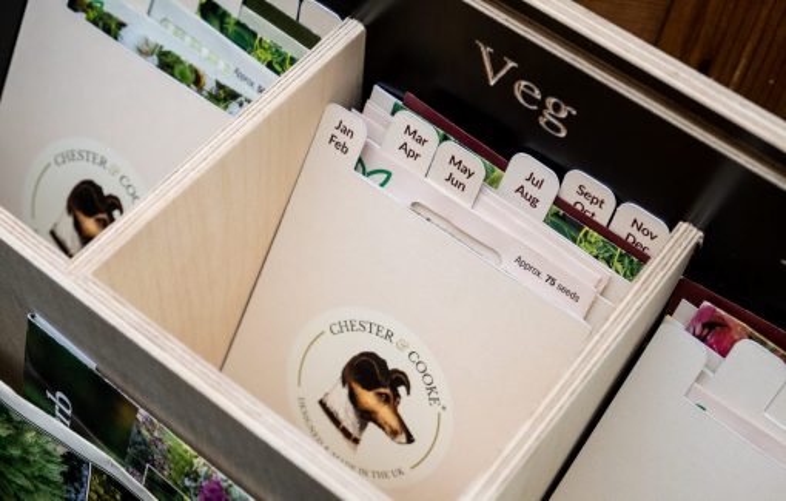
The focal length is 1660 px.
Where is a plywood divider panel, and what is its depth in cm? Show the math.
Position in the image: (225, 205)
Edge pixels: (145, 313), (358, 23)
Apparent size = sqrt((358 - 145)**2 + (313 - 23)**2) = 360 px
Physical size ~ 13.8 cm
Depth = focal length * physical size / apparent size = 1660 * 13.8 / 360 = 63.6 cm
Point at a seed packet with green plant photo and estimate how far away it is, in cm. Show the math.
Position in the image: (594, 244)
Edge pixels: (547, 213), (638, 272)
Apparent size = sqrt((638 - 547)**2 + (272 - 213)**2) = 108 px
Physical size ~ 4.0 cm
Depth = focal length * physical size / apparent size = 1660 * 4.0 / 108 = 61.5 cm
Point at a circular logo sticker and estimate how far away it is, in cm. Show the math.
Position in the image: (372, 395)
Edge pixels: (312, 321), (430, 470)
Apparent size = sqrt((430 - 312)**2 + (470 - 321)**2) = 190 px
Physical size ~ 7.7 cm
Depth = focal length * physical size / apparent size = 1660 * 7.7 / 190 = 67.3 cm
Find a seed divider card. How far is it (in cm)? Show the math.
Position in the image: (587, 196)
Edge pixels: (564, 178), (612, 213)
Apparent size = sqrt((612 - 564)**2 + (213 - 178)**2) = 59 px
Physical size ~ 2.2 cm
Depth = focal length * physical size / apparent size = 1660 * 2.2 / 59 = 61.9 cm
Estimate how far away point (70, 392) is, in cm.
60.0
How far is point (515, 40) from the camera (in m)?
0.602
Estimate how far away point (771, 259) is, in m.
0.591
